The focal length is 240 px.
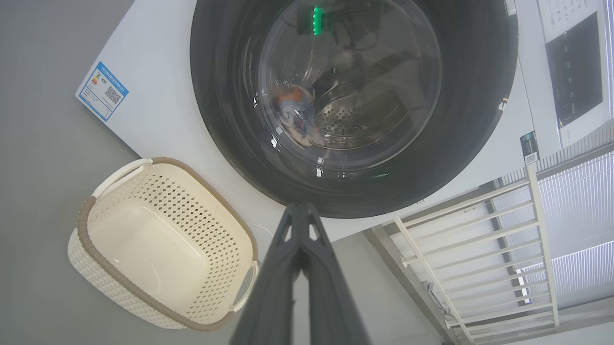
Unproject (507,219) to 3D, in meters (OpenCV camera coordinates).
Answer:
(1.237, 0.211, 1.421)

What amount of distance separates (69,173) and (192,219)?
226 mm

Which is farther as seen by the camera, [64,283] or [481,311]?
[481,311]

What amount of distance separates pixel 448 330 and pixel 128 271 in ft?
7.691

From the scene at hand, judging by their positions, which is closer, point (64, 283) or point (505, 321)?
point (64, 283)

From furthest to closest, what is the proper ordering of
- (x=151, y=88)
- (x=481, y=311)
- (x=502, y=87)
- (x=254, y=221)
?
1. (x=481, y=311)
2. (x=254, y=221)
3. (x=151, y=88)
4. (x=502, y=87)

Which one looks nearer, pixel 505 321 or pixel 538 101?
pixel 538 101

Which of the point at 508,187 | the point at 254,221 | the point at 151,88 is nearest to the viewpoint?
the point at 151,88

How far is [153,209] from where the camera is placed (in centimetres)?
49.4

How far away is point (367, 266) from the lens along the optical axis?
1366 mm

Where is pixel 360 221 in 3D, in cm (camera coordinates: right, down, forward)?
(11.7, 8.0, 52.2)

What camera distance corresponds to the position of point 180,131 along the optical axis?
447 mm

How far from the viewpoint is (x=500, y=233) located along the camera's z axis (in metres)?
1.473

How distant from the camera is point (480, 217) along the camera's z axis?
1.441m

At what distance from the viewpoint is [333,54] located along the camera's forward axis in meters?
0.381

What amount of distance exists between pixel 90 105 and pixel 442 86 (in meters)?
0.632

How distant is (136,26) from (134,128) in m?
0.188

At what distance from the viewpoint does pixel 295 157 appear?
0.456 meters

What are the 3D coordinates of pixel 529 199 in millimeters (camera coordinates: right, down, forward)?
(1275, 79, 1310)

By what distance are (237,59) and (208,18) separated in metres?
0.061

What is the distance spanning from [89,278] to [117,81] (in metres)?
0.330

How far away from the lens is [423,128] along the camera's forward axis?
389 millimetres

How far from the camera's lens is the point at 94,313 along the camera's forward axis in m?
0.347
